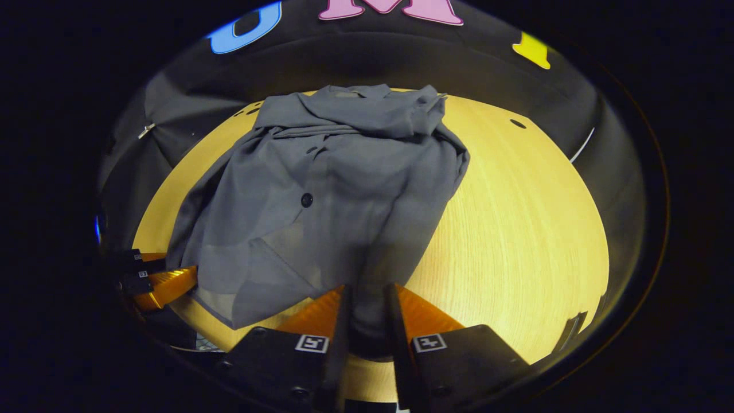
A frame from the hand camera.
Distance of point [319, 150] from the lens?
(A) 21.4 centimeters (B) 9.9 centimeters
A
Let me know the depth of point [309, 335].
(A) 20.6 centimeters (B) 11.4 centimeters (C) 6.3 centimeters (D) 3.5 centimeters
C
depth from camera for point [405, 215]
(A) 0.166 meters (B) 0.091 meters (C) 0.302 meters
A
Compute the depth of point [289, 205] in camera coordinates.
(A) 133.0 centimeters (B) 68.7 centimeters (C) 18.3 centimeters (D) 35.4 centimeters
C
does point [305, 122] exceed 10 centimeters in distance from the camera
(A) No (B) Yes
B
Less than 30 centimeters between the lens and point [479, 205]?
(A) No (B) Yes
B
